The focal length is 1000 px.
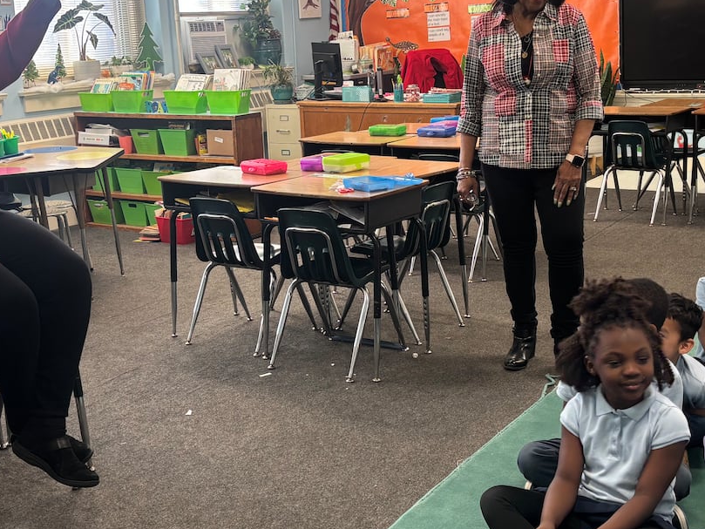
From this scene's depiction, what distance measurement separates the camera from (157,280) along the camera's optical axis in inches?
235

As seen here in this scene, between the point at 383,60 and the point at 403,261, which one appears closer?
the point at 403,261

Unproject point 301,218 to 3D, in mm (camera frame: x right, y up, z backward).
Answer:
(-210, 188, -4075)

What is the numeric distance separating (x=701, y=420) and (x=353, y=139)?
3498 mm

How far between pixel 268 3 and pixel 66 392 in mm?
7424

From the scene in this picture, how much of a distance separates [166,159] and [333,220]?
11.7ft

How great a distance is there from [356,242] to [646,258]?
2101 millimetres

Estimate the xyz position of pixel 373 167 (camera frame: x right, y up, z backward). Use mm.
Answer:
(104, 483, -4999)

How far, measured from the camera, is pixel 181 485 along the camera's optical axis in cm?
318

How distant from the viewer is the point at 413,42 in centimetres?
983

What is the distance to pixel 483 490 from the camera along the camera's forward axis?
9.85 feet

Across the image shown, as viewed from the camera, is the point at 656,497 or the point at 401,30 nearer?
the point at 656,497

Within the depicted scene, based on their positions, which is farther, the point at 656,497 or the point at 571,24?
the point at 571,24

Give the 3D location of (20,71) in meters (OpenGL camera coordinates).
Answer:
(-1.00, 0.58, -3.01)

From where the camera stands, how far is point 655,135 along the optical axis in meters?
6.91

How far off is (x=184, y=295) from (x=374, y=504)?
283 cm

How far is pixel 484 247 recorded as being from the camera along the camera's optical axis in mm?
6045

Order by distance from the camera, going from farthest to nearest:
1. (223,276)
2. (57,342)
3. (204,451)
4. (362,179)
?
(223,276)
(362,179)
(204,451)
(57,342)

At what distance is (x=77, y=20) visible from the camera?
8.00 meters

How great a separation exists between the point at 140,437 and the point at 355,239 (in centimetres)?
169

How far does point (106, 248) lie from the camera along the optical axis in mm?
6895

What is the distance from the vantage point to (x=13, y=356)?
2.80m

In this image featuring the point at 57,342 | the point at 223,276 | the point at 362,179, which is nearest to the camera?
the point at 57,342
